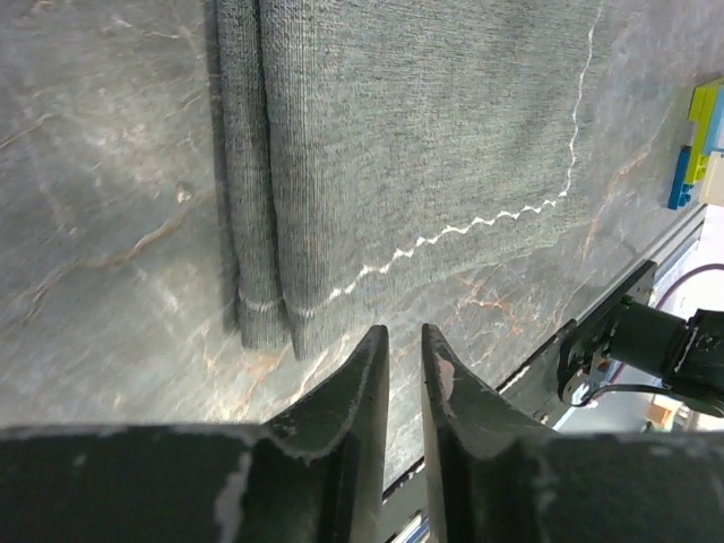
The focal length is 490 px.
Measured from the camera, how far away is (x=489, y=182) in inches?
10.02

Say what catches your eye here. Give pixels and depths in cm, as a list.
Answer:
- desk (58, 226): 13.9 cm
- napkin (420, 136): 21.2 cm

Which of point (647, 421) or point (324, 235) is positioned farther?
point (647, 421)

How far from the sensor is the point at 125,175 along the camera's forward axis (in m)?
0.146

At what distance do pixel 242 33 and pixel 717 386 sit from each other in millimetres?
429

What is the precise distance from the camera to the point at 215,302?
17.8 centimetres

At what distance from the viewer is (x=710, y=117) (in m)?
0.450

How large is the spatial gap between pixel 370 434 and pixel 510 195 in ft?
0.744

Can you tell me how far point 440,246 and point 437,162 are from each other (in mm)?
42

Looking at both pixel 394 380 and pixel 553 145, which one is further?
pixel 553 145

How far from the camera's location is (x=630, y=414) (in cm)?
70.5

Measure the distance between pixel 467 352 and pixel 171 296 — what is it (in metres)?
0.199

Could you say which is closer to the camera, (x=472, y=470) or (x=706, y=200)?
(x=472, y=470)

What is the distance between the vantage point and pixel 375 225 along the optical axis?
19.5 centimetres

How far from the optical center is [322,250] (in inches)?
6.46

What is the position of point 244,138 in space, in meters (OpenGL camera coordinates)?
(-0.037, 0.042, -0.160)

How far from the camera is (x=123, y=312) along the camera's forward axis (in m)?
0.158

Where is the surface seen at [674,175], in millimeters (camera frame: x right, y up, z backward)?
(336, 103, -493)
